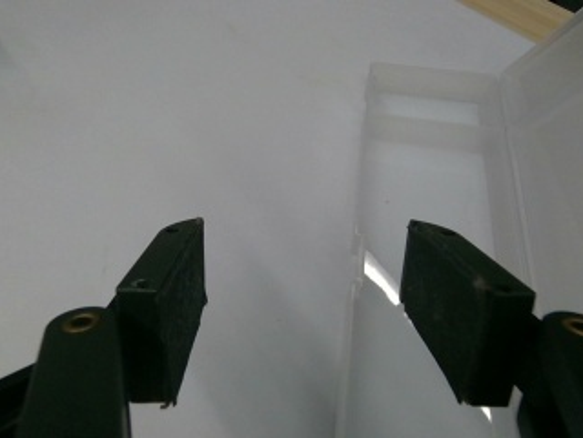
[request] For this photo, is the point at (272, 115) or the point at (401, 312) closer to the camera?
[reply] the point at (401, 312)
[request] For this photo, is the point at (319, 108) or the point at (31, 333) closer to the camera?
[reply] the point at (31, 333)
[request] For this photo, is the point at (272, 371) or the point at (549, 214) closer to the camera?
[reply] the point at (272, 371)
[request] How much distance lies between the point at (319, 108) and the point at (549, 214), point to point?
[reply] Around 5.3 inches.
